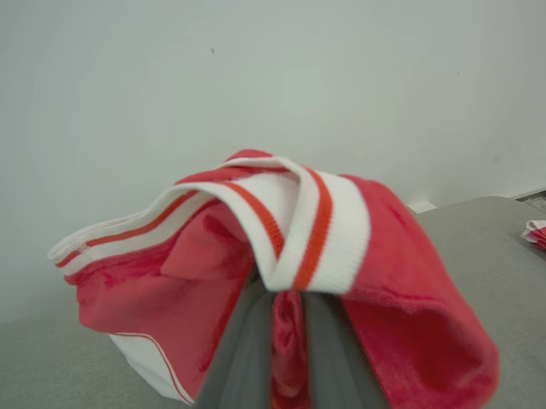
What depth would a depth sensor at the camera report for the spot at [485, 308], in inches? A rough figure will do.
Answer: That's 14 in.
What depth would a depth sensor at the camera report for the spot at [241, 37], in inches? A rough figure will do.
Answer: That's 16 in.
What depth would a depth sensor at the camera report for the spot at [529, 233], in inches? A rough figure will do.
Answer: That's 19 in.
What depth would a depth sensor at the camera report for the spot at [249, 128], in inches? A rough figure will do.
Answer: That's 20 in.
